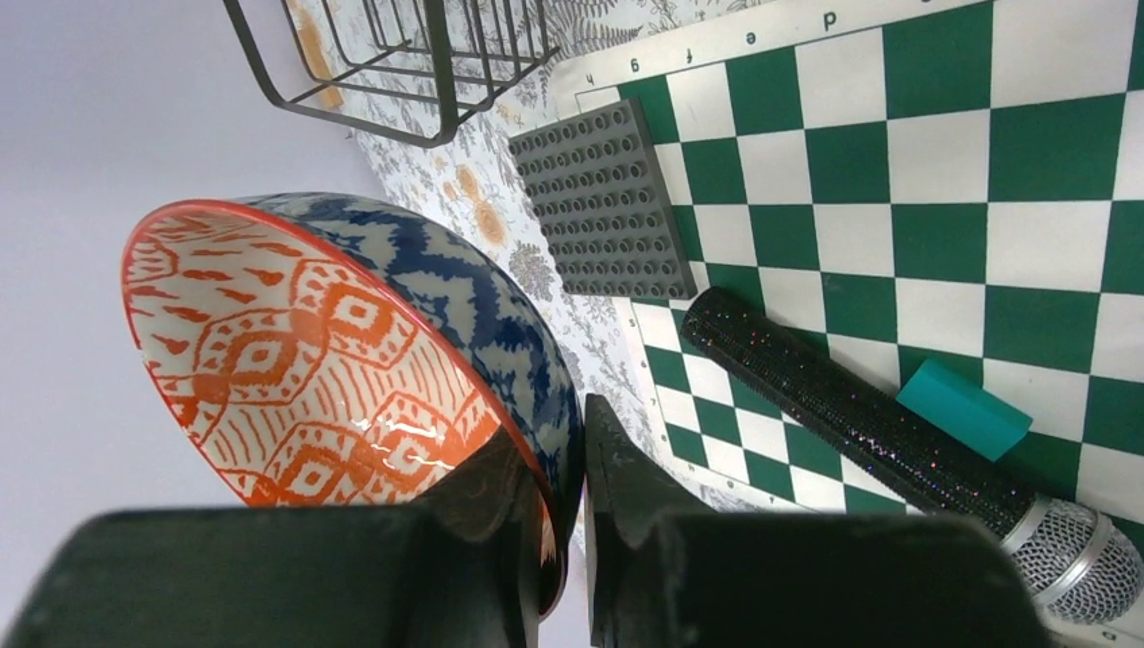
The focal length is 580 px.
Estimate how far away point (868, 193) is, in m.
0.264
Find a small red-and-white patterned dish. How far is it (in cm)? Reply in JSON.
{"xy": [336, 353], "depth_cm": 16.4}
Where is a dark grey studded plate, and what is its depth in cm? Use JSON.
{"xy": [607, 204], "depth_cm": 37.6}
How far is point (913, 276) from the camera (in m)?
0.267
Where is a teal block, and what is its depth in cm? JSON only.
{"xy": [965, 409], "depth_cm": 26.8}
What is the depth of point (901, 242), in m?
0.264
